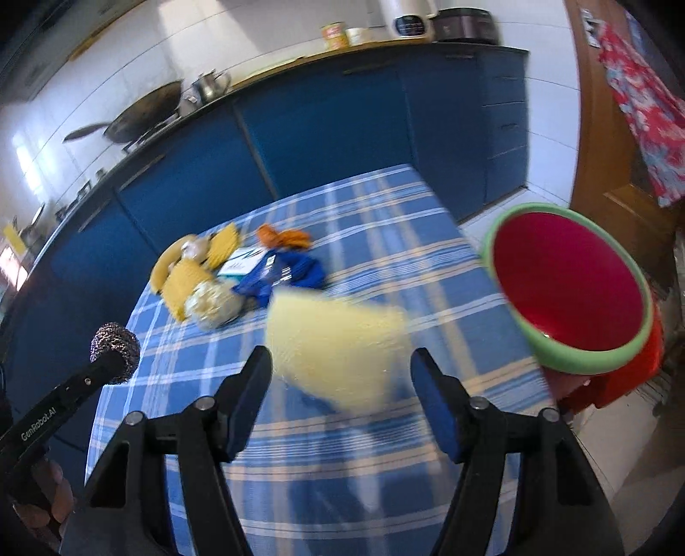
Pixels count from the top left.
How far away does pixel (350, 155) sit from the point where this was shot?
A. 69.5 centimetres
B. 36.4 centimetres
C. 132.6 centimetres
A. 69.5 centimetres
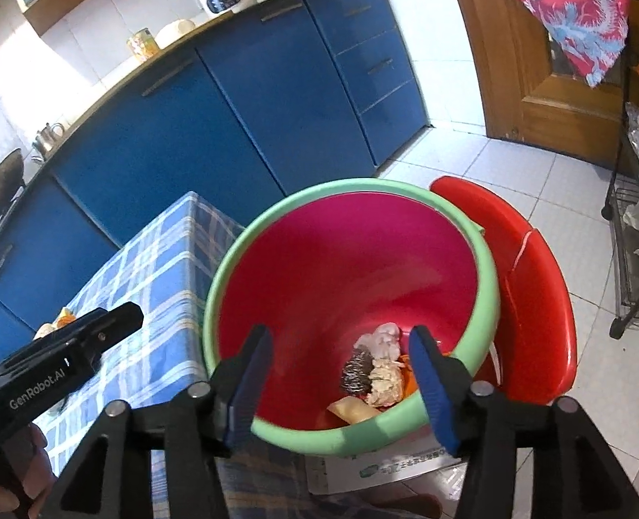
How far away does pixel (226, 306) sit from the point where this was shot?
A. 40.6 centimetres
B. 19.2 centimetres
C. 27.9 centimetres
C. 27.9 centimetres
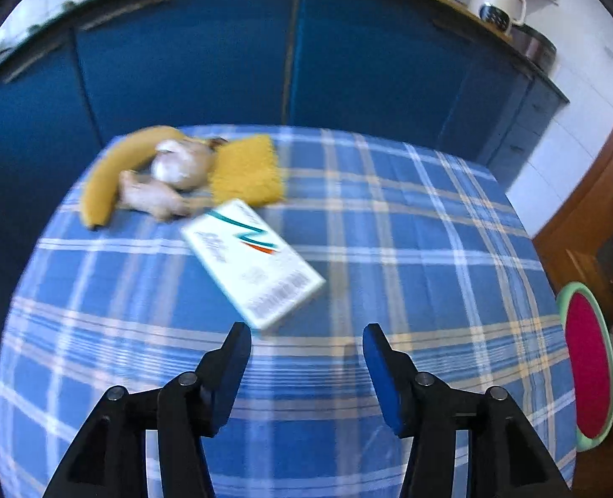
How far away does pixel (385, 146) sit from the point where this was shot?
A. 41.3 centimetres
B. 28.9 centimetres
B. 28.9 centimetres
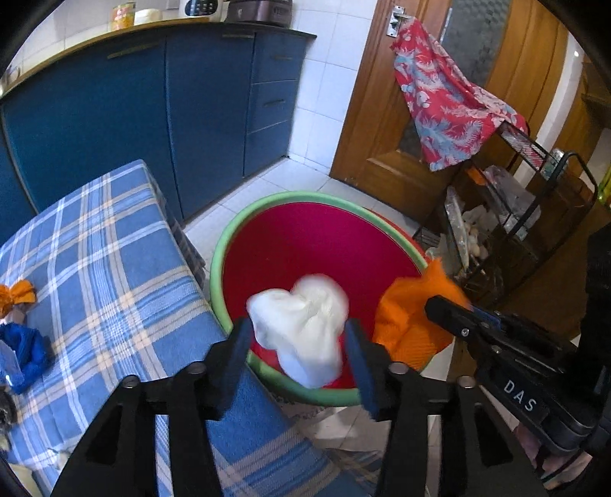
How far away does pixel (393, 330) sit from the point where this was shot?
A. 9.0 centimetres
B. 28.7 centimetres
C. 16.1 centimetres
C. 16.1 centimetres
